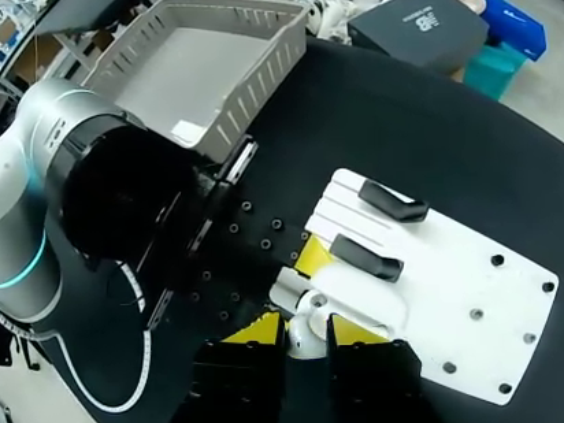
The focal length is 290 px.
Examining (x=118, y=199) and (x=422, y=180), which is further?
(x=422, y=180)

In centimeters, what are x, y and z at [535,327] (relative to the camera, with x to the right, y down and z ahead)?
(27.1, 13.0, 20.3)

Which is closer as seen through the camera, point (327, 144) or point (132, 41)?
point (327, 144)

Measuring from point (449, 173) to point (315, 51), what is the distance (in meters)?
0.258

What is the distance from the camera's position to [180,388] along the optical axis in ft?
0.944

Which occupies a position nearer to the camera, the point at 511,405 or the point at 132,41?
the point at 511,405

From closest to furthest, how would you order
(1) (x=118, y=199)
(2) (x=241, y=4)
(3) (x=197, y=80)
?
(1) (x=118, y=199), (2) (x=241, y=4), (3) (x=197, y=80)

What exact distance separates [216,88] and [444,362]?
1.498ft

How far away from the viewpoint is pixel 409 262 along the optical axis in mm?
262

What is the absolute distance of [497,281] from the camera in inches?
9.12

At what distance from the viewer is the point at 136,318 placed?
32.6 cm

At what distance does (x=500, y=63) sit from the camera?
0.757 metres

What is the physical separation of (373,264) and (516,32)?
1196 mm

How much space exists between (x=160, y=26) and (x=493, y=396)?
0.775 metres

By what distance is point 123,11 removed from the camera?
0.788 m

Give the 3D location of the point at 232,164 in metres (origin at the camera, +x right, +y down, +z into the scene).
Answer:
(-0.030, -0.028, 0.170)

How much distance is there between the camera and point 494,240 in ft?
0.819

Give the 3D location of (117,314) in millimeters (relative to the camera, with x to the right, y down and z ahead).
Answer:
(-230, 141, 334)

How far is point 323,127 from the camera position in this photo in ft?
1.102

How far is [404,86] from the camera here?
12.86 inches

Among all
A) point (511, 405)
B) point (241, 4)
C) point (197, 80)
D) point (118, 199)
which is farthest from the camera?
point (197, 80)

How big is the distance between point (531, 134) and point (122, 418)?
2.277 feet

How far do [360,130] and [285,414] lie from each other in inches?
13.15
